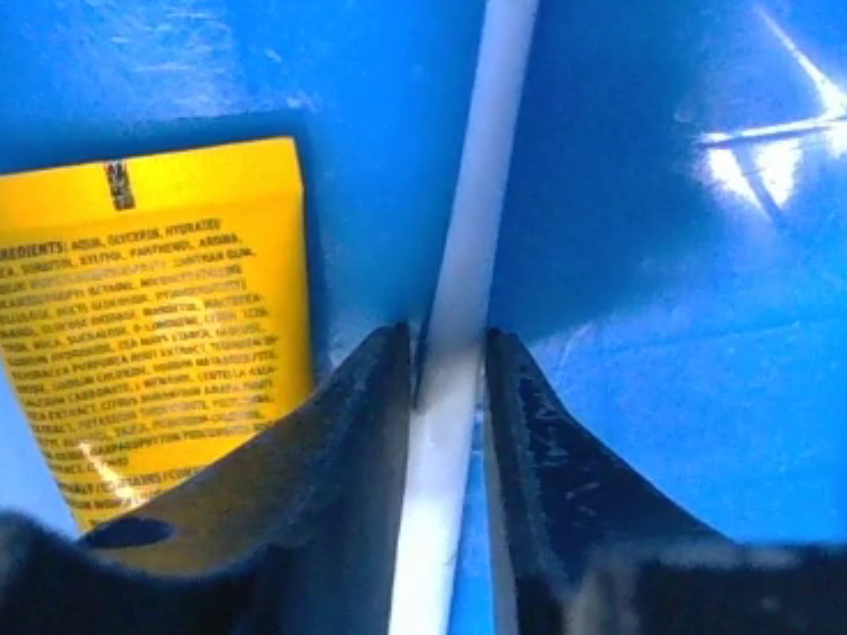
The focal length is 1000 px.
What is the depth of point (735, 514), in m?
0.175
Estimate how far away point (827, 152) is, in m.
0.140
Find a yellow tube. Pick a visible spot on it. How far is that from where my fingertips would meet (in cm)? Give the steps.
Where the fingertips would meet: at (446, 351), depth ≈ 14.9 cm
Yellow tube: at (127, 256), depth ≈ 13.0 cm
Ahead = object depth - fingertip depth = 13.0 - 14.9 = -1.9 cm
Right of the fingertips ≈ -4.1 cm
Down from the fingertips ≈ -1.4 cm
Straight-line distance = sqrt(ahead^2 + right^2 + down^2) = sqrt((-1.9)^2 + (-4.1)^2 + (-1.4)^2) = 4.7 cm
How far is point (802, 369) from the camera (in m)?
0.160
